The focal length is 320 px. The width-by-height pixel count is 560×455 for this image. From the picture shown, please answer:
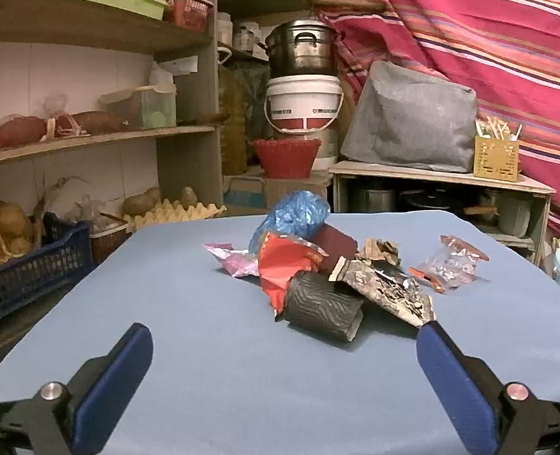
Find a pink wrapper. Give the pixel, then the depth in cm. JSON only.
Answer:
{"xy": [230, 258], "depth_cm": 44.5}

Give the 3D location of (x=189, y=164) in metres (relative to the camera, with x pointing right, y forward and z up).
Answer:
(-0.308, 1.054, 0.215)

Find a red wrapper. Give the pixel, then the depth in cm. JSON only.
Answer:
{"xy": [282, 265], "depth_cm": 35.6}

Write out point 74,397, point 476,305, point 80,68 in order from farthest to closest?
point 80,68 → point 476,305 → point 74,397

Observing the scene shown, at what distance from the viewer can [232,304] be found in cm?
37.8

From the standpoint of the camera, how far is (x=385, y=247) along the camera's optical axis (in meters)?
0.428

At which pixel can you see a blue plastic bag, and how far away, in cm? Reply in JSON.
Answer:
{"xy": [298, 213], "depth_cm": 38.9}

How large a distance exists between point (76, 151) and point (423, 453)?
979mm

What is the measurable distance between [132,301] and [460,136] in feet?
3.370

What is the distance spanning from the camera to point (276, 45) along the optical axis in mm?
1124

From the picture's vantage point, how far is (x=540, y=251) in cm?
82.0

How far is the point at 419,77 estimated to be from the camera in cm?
95.7

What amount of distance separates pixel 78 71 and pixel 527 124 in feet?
5.310

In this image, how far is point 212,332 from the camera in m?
0.325

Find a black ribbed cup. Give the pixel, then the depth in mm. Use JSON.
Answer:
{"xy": [322, 312], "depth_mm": 295}

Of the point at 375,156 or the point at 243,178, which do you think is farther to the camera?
the point at 375,156

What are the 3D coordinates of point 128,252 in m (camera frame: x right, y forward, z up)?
(-0.283, 0.554, -0.045)

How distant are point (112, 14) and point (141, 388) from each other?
0.747m

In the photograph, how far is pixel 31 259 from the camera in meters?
0.458

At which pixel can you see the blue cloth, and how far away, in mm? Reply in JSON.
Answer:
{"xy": [240, 388], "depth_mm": 246}

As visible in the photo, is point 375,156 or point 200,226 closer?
point 200,226

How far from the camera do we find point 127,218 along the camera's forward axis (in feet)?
3.032
